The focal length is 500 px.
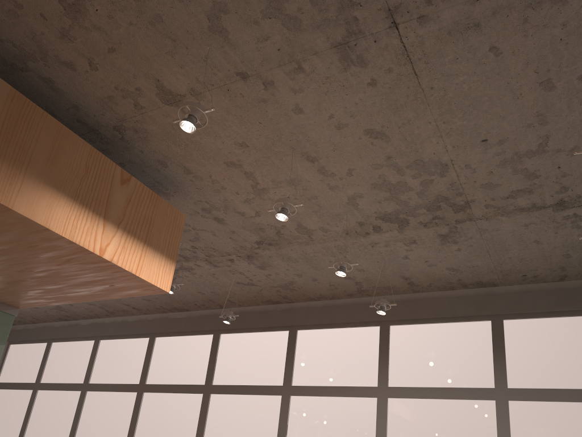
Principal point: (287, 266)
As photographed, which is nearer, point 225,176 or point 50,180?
point 50,180

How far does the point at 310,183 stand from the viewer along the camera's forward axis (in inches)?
130

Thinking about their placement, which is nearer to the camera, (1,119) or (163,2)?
(163,2)

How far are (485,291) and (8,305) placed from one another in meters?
4.03

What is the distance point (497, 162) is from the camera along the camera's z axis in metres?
2.89

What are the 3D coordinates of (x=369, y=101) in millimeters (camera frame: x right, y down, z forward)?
(420, -843, 2555)

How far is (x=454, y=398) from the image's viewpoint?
4.30 meters

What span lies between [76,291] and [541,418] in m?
3.62

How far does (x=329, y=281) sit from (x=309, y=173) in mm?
1823

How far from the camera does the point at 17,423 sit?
698 cm

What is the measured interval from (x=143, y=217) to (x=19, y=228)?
29.1 inches

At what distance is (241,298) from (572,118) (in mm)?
3782

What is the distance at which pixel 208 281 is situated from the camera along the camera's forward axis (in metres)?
5.21

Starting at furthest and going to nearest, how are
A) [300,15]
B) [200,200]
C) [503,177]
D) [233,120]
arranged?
[200,200] → [503,177] → [233,120] → [300,15]

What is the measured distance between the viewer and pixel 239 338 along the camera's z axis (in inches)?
224

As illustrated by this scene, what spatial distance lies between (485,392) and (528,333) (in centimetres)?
62

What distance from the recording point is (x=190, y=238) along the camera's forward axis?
4.29 metres

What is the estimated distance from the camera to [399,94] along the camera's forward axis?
8.16 feet

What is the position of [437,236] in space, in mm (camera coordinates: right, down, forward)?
(1131, -228, 3783)

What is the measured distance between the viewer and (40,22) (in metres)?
2.32

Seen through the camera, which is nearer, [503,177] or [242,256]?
[503,177]

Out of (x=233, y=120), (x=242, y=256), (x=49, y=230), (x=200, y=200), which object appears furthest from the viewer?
(x=242, y=256)

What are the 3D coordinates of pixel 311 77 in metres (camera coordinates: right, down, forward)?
(0.12, -0.93, 2.44)
